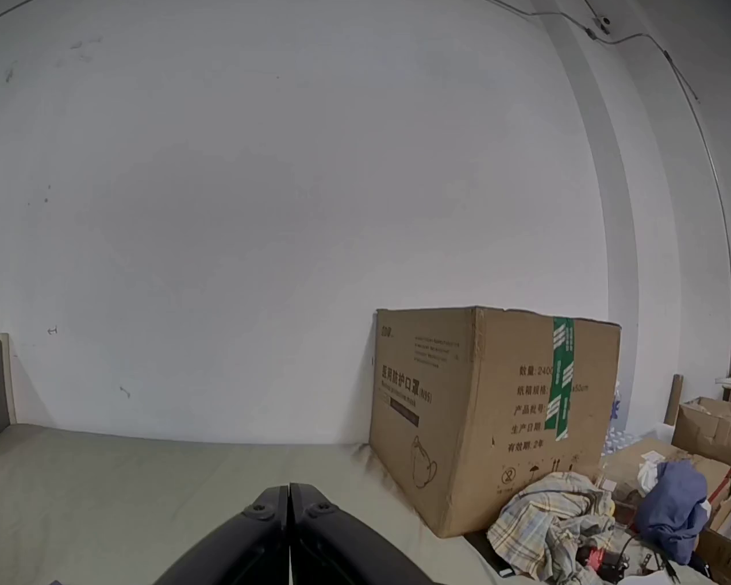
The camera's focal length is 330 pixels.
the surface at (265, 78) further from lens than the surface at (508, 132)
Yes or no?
No
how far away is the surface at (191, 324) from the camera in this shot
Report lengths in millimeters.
The depth is 1011 millimetres.
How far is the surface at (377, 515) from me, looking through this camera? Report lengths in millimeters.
Its depth is about 650 millimetres.
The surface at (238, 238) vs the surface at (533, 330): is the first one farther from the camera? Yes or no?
Yes
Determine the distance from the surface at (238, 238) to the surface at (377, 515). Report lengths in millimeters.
I get 966 millimetres.
